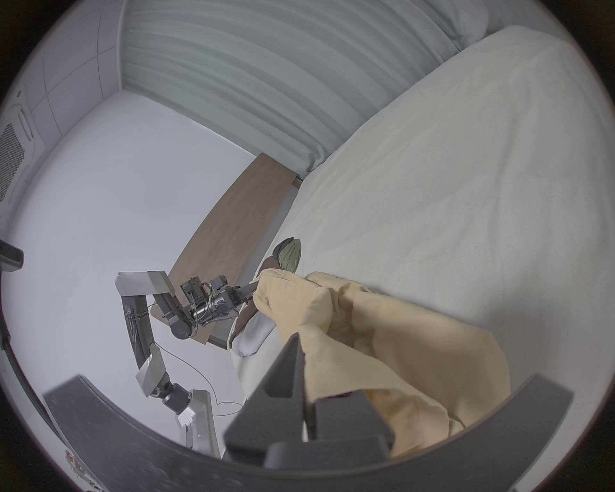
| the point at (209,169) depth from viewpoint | 45.5 inches. |
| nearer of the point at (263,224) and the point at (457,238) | The point at (457,238). |
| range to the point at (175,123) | 41.3 inches. |
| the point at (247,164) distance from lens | 52.9 inches. |
